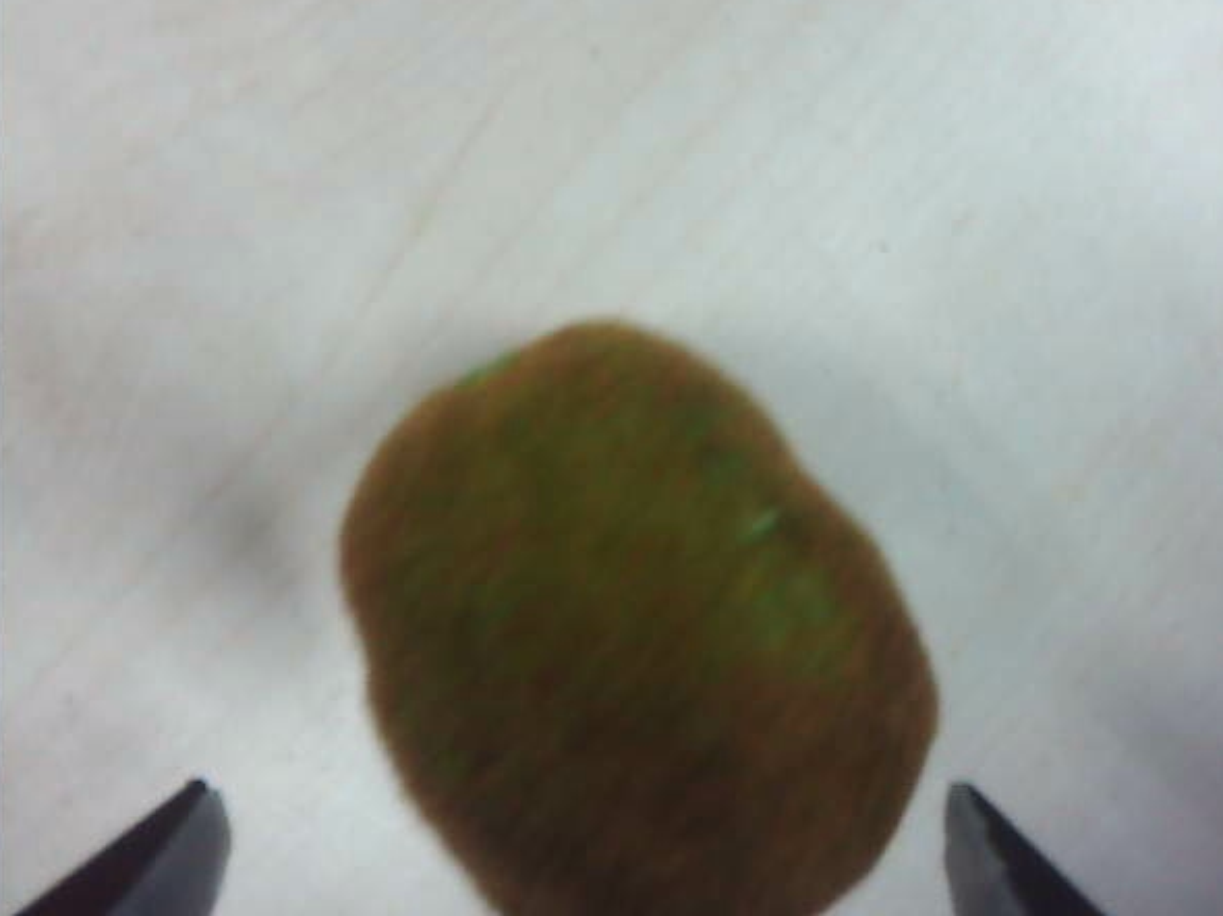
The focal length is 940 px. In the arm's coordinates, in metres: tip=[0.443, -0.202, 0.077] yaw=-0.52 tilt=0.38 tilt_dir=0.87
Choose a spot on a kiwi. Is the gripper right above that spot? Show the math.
Kiwi: pixel (635, 616)
Spot straight below the gripper: (580, 757)
Error right in the image ≈ 0.005 m
Error up in the image ≈ 0.016 m
Image right, in the arm's axes = (cos(yaw), sin(yaw)) = (cos(-0.52), sin(-0.52)) = (0.868, -0.497)
Image up, in the arm's axes = (-sin(yaw), cos(yaw)) = (0.497, 0.868)
Move = error right × image right + error up × image up = 0.005 × (0.868, -0.497) + 0.016 × (0.497, 0.868) = (0.012, 0.011) m
Target = tip + move = (0.443, -0.202) + (0.012, 0.011) = (0.455, -0.191) m
Distance to move = √(0.012² + 0.011²) = 0.016 m
Lined up (within 0.02 m)? 0.016 < 0.02, so yes
